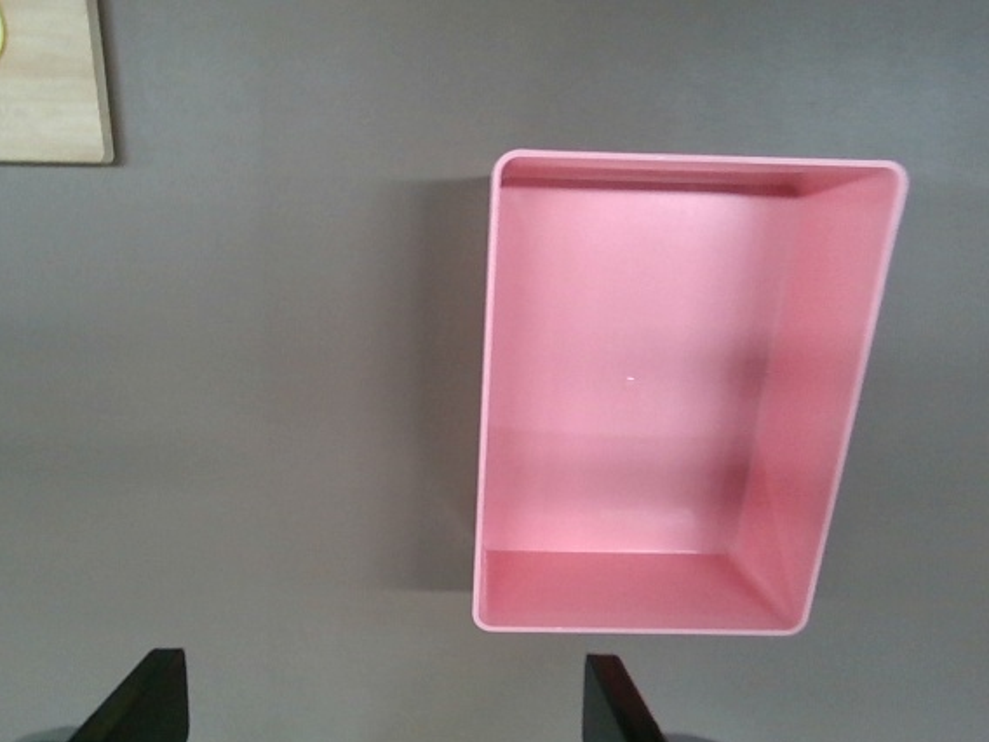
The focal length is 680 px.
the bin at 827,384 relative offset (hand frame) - 27.9 cm to the right, 5.1 cm up and 29.4 cm forward.
